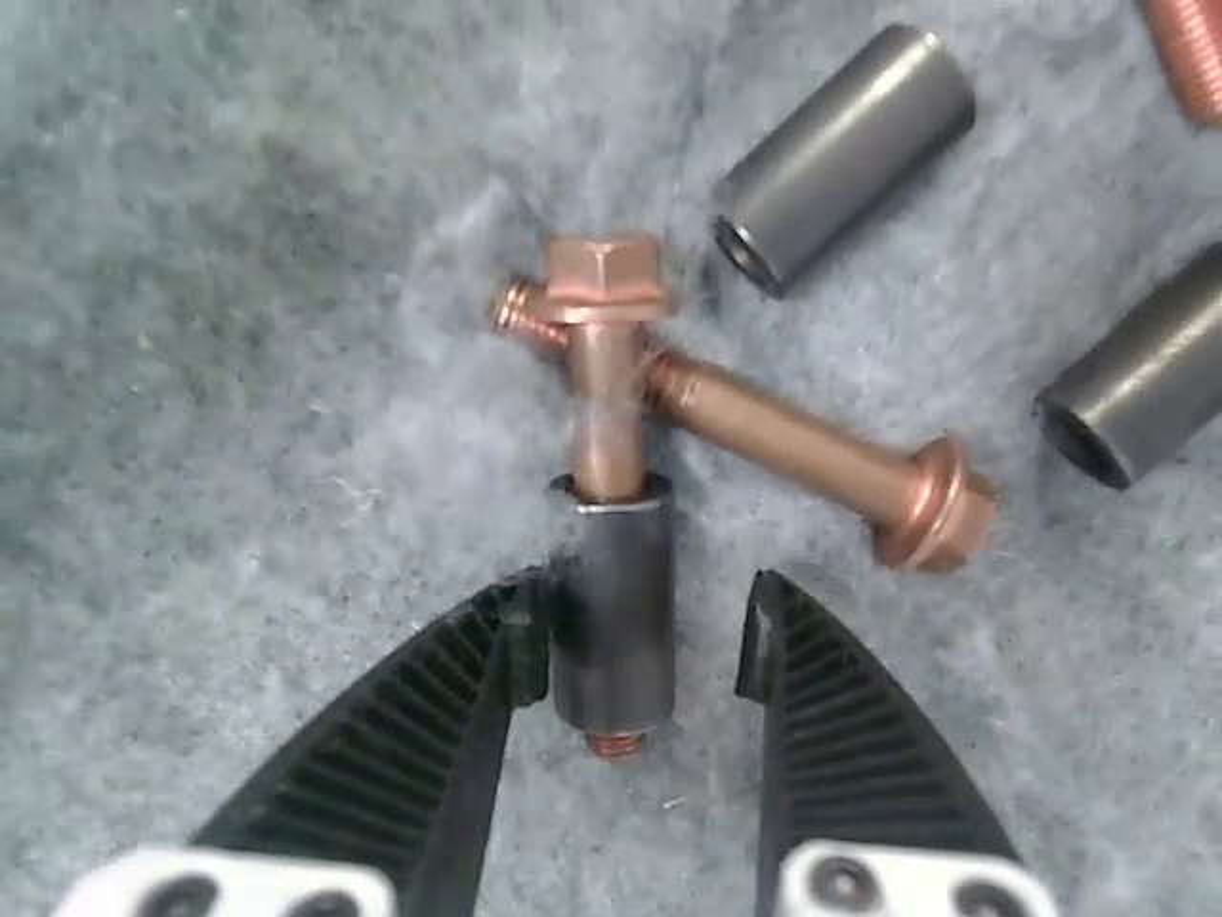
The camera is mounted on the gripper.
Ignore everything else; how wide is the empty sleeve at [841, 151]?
I'd say 1.7 cm.
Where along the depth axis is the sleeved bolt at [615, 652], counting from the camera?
Depth: 12.3 cm.
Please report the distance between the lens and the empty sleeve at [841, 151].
11.6 cm.
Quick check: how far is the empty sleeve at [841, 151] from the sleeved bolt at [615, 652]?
They're about 7.6 cm apart.
